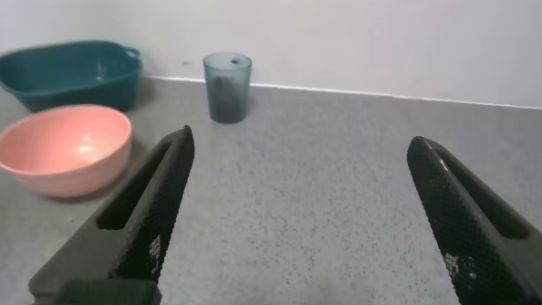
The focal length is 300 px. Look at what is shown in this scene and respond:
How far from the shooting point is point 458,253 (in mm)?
87

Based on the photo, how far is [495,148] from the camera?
22.59 inches

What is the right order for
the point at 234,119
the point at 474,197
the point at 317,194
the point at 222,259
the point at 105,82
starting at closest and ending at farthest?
1. the point at 474,197
2. the point at 222,259
3. the point at 317,194
4. the point at 105,82
5. the point at 234,119

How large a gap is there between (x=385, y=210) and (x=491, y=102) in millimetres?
546

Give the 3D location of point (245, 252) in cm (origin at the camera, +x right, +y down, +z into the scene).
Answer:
(-2.9, 11.6, 34.2)

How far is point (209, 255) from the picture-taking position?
336mm

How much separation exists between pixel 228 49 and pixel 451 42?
489 mm

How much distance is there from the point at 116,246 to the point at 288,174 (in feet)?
1.288

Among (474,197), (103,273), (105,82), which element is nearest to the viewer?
(103,273)

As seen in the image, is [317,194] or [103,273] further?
[317,194]

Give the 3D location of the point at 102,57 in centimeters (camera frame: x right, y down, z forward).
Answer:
(-34.5, -19.6, 61.1)

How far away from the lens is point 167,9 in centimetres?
60.0

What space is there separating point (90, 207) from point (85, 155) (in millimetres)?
96

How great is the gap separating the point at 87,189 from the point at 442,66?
0.737 meters

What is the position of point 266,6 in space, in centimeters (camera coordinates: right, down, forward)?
(-0.8, -29.3, 59.8)

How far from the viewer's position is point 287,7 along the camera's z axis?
60.0 cm

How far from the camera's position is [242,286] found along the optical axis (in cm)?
30.9

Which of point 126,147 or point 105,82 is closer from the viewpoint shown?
point 126,147

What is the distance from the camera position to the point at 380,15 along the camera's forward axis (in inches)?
24.02

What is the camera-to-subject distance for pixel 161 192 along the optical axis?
90 mm

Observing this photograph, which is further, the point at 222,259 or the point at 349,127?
the point at 349,127

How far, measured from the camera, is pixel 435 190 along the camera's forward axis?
0.102 metres

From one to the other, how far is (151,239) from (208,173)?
1.206 feet
